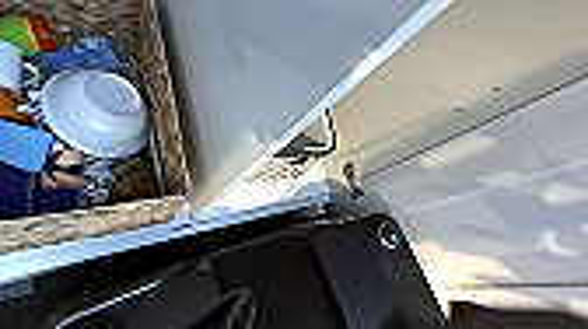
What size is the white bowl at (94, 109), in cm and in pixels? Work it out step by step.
Actual size ~ 14.4 cm
Edge pixels: (94, 71), (94, 152)
Size in the image = 152 - 71 = 81 px
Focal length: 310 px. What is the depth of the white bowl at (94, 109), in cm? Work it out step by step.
Distance from the camera = focal length * actual size / size in the image = 310 * 14.4 / 81 = 55.1 cm
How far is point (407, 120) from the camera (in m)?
0.648
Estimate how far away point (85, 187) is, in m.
0.552
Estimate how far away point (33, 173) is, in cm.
51.6
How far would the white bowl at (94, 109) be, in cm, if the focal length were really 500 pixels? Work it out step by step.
Distance from the camera = focal length * actual size / size in the image = 500 * 14.4 / 81 = 88.9 cm
